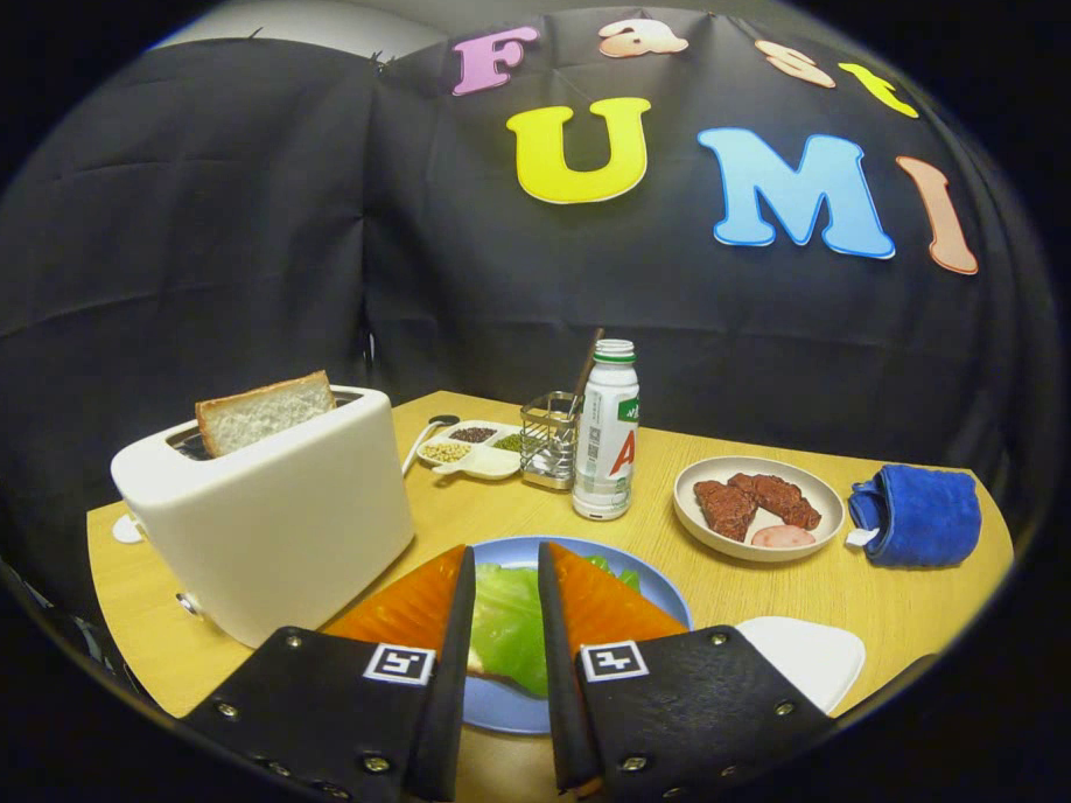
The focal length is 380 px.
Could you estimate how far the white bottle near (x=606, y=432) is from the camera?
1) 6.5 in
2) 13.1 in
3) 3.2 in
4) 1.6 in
2
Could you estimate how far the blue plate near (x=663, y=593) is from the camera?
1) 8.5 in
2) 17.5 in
1
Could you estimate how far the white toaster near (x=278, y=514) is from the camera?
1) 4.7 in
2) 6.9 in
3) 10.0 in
2
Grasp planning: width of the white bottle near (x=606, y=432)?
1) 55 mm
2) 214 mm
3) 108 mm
1
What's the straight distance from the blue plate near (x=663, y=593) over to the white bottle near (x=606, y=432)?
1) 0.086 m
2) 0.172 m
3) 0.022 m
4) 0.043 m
2
